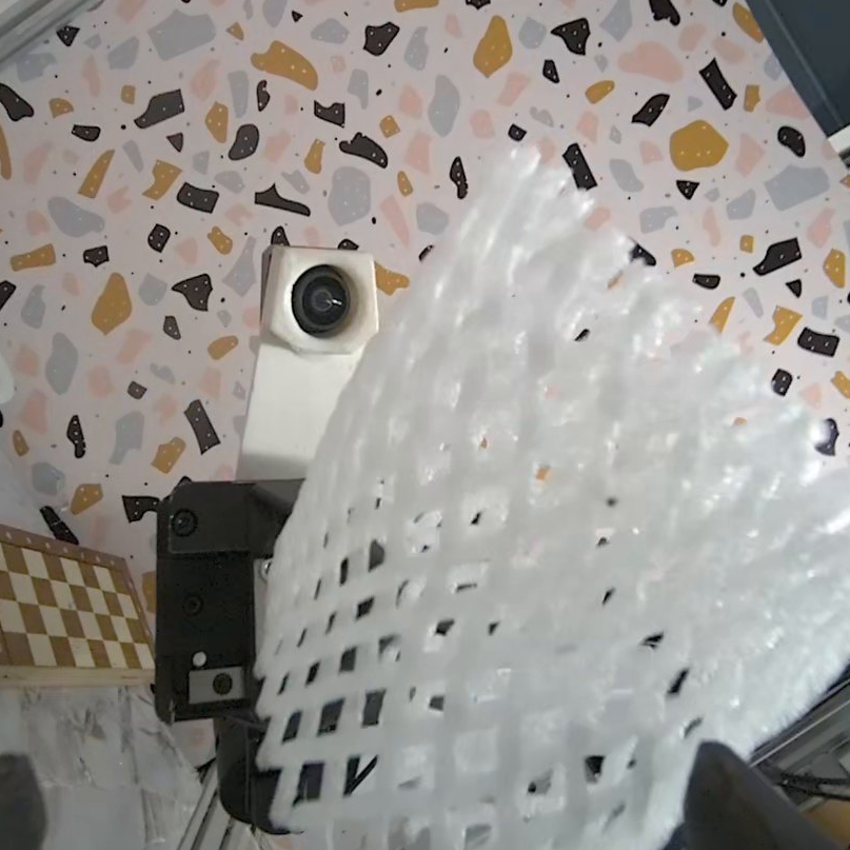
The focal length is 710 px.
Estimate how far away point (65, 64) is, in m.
0.77
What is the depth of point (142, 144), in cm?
77.3
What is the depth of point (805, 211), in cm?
78.9
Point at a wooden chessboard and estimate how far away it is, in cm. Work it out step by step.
Position in the image: (42, 610)
Endpoints: (37, 535), (40, 685)
Apparent span = √((40 − 37)² + (685 − 535)²) = 150 px
True span ≈ 12.7 cm
Distance from the camera = focal length × true span ÷ apparent span = 710 × 12.7 ÷ 150 = 60.1 cm
